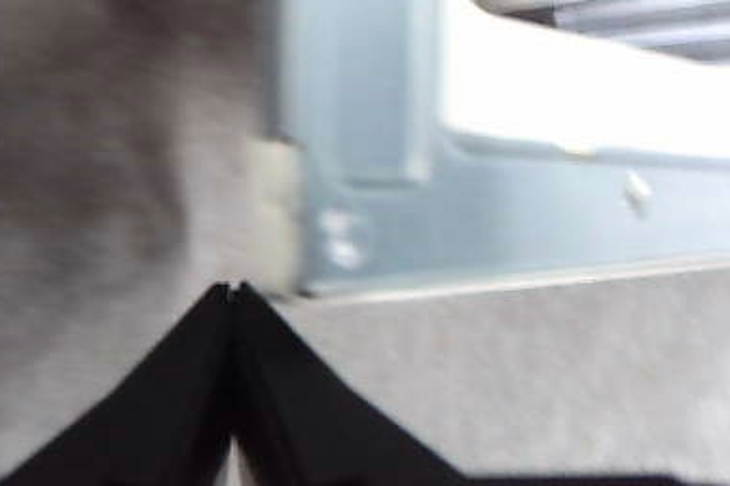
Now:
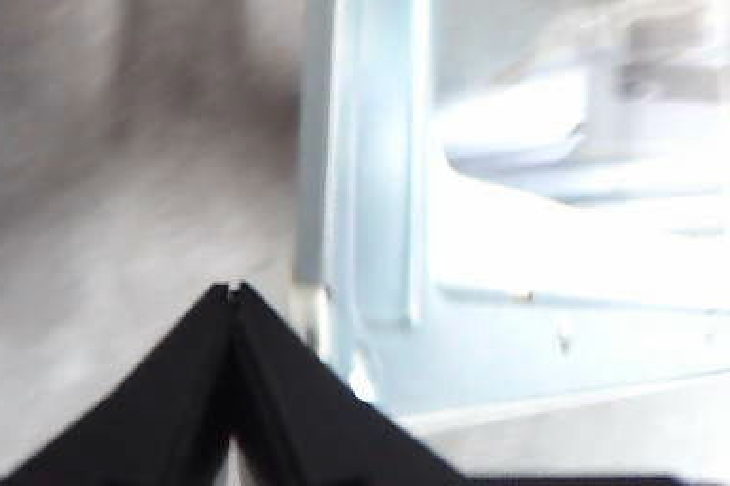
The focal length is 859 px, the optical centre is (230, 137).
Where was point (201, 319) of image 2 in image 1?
on the gripper
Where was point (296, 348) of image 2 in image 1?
on the gripper
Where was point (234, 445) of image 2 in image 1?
on the gripper
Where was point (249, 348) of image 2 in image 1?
on the gripper
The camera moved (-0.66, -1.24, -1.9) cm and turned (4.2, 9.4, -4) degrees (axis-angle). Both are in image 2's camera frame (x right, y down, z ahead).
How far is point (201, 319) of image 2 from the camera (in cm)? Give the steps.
Match in image 1: it moves with the camera, so can't triangulate
Depth by eye ~ 11.6 cm
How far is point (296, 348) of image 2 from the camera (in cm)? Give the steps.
Match in image 1: it moves with the camera, so can't triangulate
Depth by eye ~ 10.6 cm
